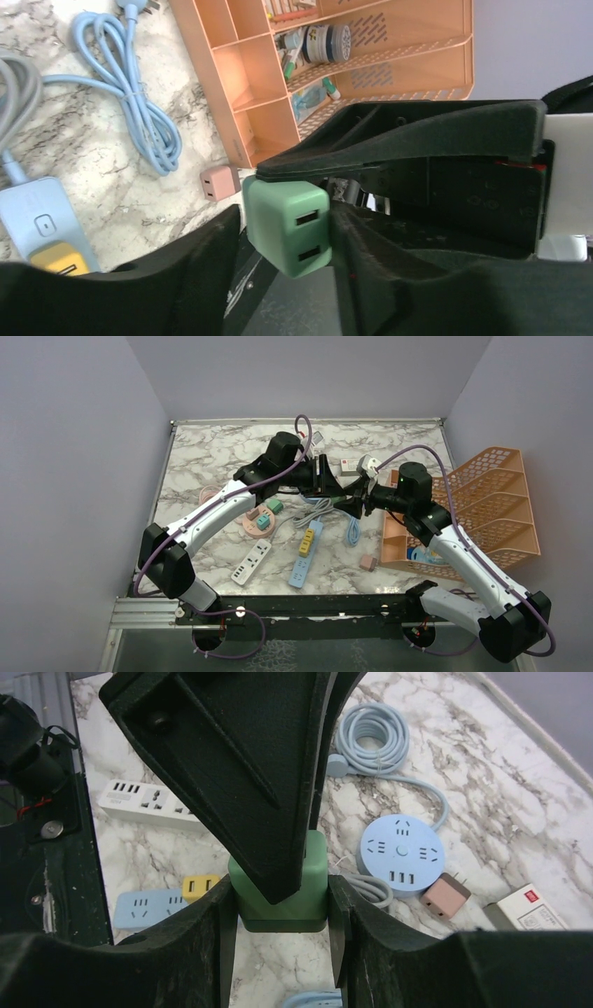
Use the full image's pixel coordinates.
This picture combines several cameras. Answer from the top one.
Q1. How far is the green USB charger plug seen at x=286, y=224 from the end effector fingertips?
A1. 18 millimeters

